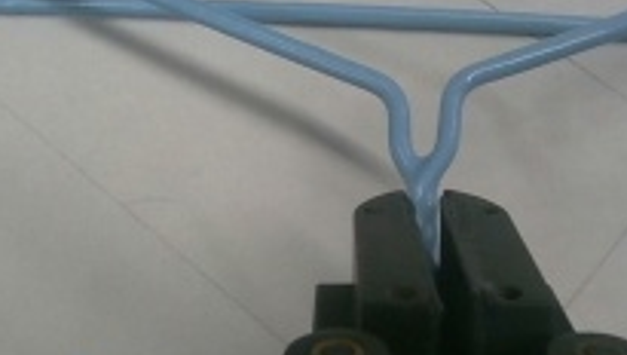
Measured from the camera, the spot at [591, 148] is 0.147 metres away.
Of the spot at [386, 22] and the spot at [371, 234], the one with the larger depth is the spot at [386, 22].
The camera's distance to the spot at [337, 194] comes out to 0.155 metres.
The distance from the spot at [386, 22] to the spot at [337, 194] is 0.043 metres.
